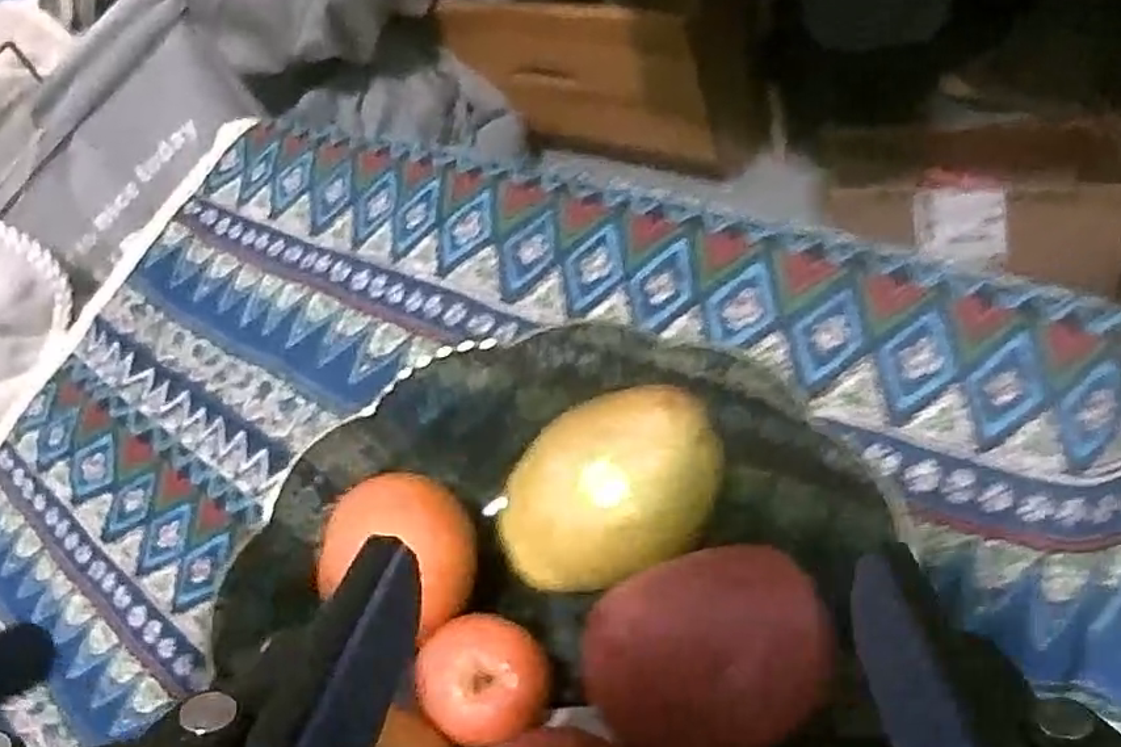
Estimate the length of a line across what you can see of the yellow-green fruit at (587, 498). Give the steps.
True size: about 7.8 cm
Edges: (499, 538), (718, 439)
Size in the image = sqrt((718 - 499)^2 + (538 - 439)^2) = 240 px
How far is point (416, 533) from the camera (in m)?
0.251
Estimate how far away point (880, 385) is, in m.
0.284
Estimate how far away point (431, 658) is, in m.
0.237
